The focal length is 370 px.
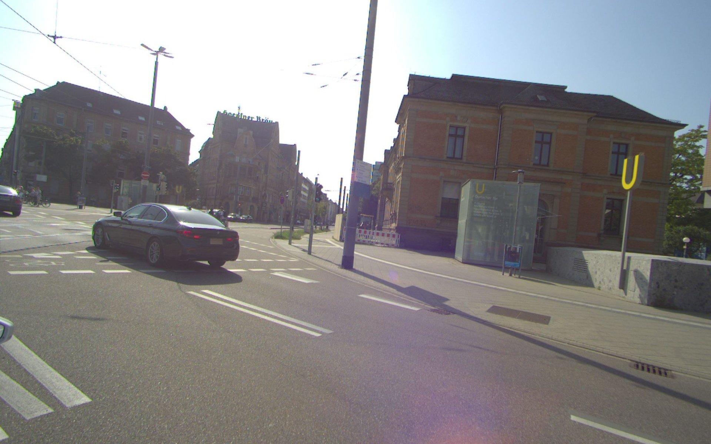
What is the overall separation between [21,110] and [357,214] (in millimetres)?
81261

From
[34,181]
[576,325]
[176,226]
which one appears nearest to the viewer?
[576,325]

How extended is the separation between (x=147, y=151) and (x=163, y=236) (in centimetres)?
7208

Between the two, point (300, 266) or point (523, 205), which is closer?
point (300, 266)

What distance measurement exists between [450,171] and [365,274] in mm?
17550

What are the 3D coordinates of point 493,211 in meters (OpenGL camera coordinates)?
(6.92, 1.01, -18.49)

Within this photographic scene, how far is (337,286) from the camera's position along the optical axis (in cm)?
948

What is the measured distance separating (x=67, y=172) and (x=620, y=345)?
76.8m

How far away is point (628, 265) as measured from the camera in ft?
38.5

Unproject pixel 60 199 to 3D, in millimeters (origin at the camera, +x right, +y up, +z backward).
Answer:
(-49201, 5132, -60534)

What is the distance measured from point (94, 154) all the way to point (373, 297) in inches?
2875

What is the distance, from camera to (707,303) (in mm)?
10402

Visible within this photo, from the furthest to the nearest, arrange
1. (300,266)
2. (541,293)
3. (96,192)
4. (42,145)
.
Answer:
(96,192)
(42,145)
(300,266)
(541,293)

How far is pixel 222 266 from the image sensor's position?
9.69 meters

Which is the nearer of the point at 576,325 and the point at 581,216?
the point at 576,325

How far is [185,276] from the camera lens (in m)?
8.11

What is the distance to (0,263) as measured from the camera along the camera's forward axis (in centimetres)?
683

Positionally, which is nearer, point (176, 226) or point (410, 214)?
point (176, 226)

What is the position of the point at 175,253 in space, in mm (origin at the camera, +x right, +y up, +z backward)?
(-4043, -453, -8130)

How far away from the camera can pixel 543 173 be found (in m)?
26.5

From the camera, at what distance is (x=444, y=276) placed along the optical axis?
1315cm

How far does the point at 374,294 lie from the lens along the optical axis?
9.07 metres

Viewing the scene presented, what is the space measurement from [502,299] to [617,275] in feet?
17.9
